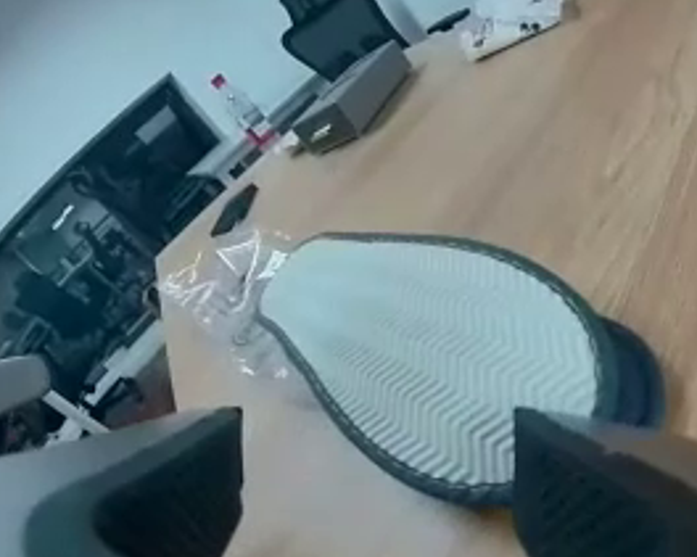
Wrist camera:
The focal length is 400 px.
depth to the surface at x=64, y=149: 234.6 centimetres.
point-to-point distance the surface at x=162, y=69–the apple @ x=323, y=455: Not in frame.
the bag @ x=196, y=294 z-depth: 55.5 centimetres.
